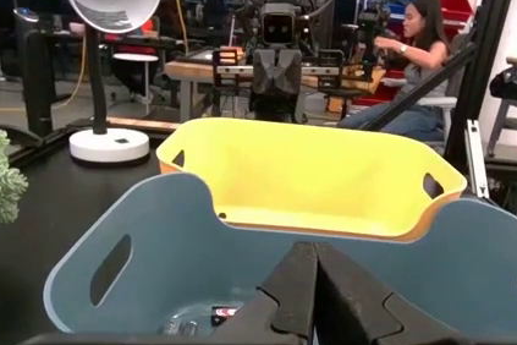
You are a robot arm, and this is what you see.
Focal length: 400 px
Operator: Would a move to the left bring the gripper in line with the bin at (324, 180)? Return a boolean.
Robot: false
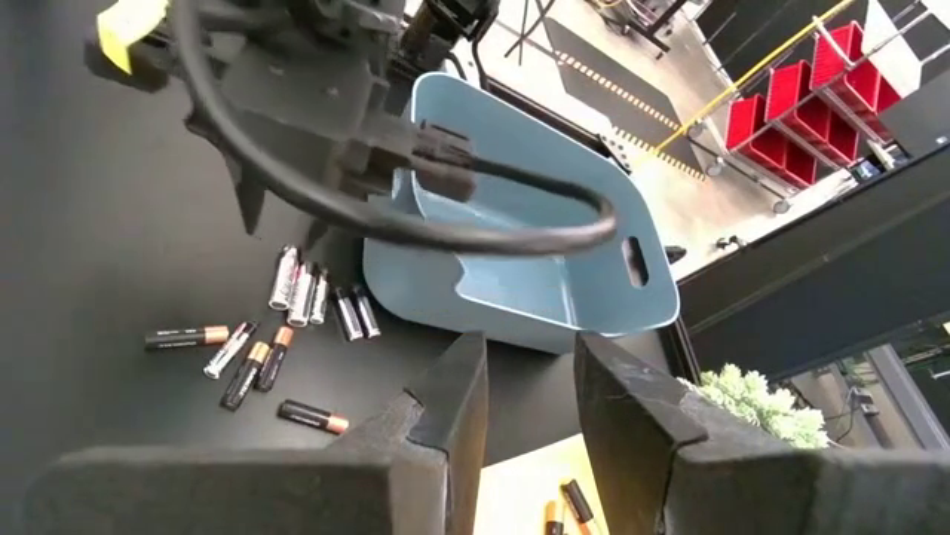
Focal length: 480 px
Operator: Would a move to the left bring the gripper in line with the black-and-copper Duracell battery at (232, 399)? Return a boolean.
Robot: true
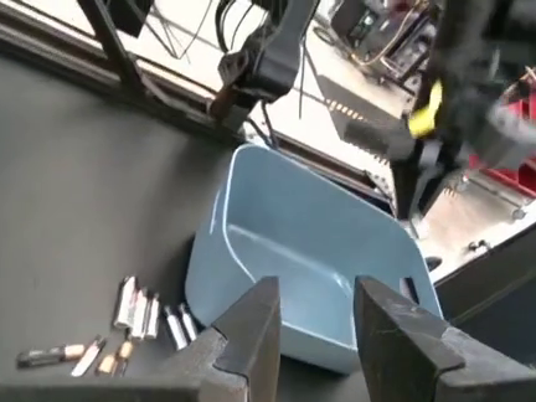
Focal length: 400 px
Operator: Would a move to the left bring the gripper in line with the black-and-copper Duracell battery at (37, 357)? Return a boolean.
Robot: true
